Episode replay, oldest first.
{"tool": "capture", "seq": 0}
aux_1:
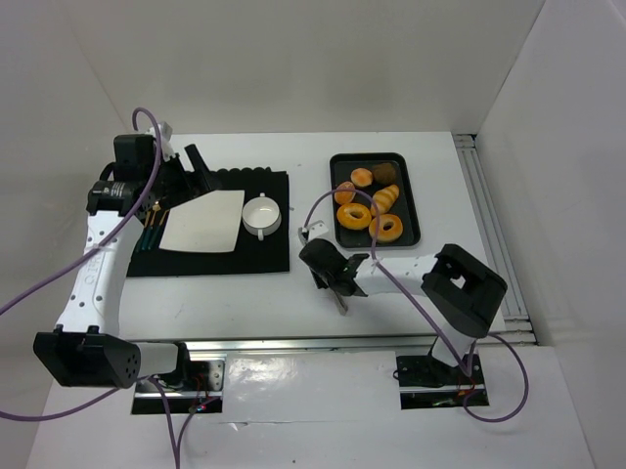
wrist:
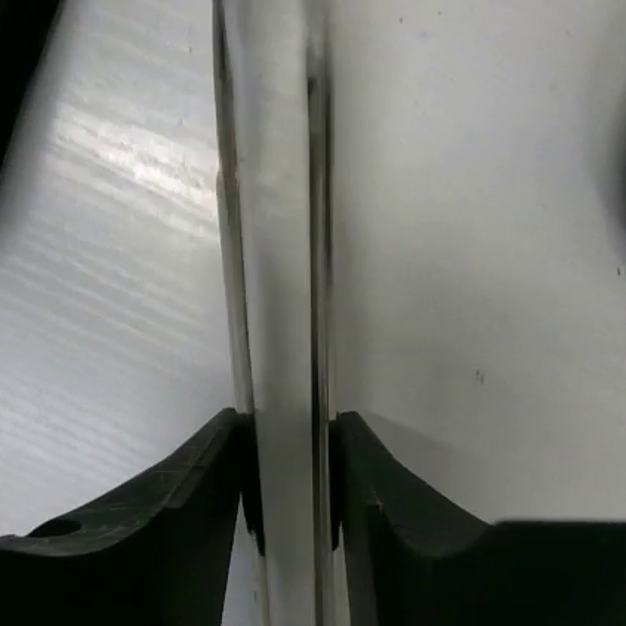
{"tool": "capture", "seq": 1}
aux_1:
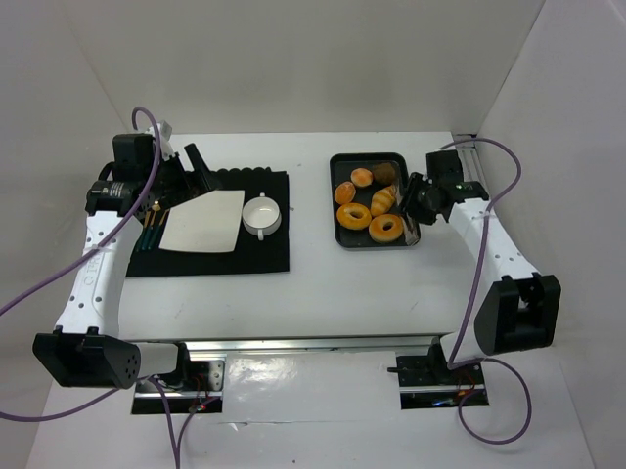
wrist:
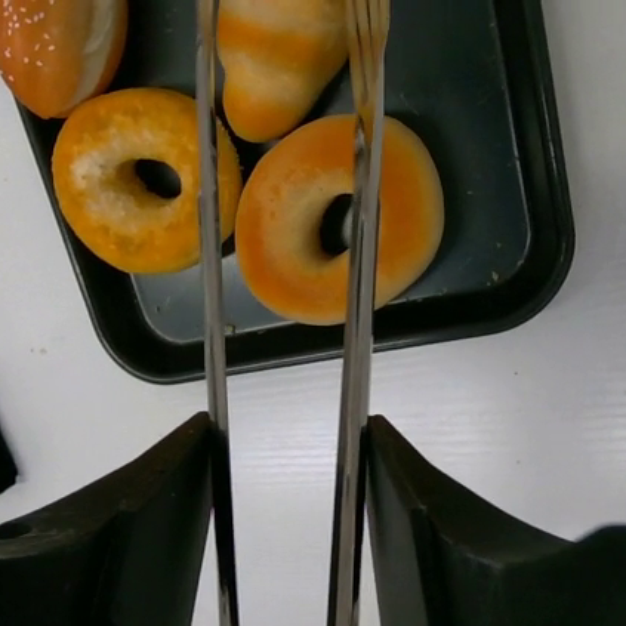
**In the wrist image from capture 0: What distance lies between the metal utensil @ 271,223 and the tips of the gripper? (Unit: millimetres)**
52 millimeters, roughly.

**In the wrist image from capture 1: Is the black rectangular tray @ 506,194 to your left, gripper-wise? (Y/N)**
N

